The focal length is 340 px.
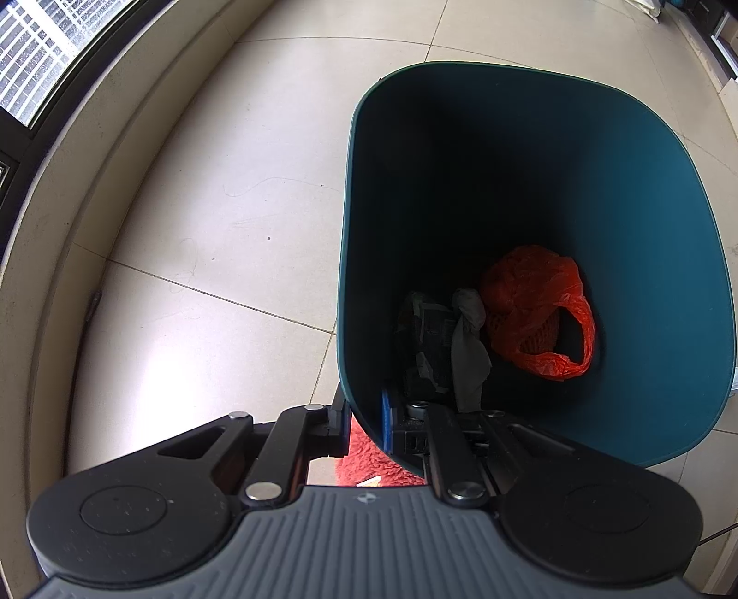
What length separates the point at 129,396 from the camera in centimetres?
43.7

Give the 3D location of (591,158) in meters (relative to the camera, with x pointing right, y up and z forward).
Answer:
(0.161, 0.109, 0.188)

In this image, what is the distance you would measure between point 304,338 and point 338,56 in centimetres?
55.4

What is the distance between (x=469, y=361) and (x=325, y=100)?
48.9 centimetres

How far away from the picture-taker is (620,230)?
0.206 meters

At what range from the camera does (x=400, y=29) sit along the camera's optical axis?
54.6cm

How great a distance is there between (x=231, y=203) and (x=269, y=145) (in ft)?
0.388

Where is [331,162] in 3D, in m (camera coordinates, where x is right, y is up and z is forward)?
(-0.052, 0.224, 0.481)

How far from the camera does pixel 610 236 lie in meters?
0.220

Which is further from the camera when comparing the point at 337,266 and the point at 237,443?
the point at 337,266

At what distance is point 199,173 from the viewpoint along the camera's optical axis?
1.682ft

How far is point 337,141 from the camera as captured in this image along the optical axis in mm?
489

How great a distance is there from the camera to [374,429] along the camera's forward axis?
122 millimetres

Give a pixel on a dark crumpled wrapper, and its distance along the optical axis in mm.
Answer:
(425,336), 341 mm

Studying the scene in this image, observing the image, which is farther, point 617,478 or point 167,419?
point 167,419

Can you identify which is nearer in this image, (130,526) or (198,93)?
(130,526)

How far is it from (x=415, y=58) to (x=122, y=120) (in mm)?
558

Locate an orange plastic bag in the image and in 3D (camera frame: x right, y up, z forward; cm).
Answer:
(535,314), at (16.9, -0.3, 31.3)

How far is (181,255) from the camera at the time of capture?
478 mm

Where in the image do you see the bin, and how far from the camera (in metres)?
[646, 276], 0.186 metres

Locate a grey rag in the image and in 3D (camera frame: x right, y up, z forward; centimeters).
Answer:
(468, 349), at (10.7, -4.0, 34.4)
